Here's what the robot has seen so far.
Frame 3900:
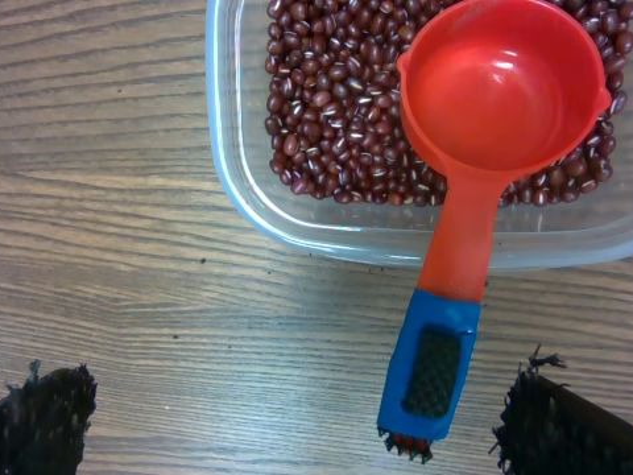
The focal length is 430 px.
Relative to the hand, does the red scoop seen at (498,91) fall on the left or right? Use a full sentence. The lateral correction needed for the red scoop seen at (498,91) is to the right.
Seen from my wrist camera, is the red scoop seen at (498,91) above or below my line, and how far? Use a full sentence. In the eye-in-hand camera, the up/down gap between the gripper's aim and the red scoop seen at (498,91) is 5.4 cm up.
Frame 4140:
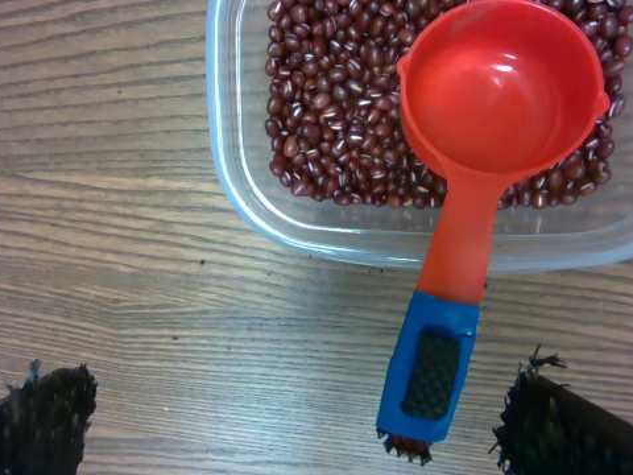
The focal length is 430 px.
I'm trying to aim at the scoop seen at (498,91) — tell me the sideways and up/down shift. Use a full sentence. Depth aside, aligning with the scoop seen at (498,91) needs a move of 7.2 cm to the right and 5.4 cm up.
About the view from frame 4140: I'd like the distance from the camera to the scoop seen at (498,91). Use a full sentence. The scoop seen at (498,91) has a depth from the camera of 15.8 cm.
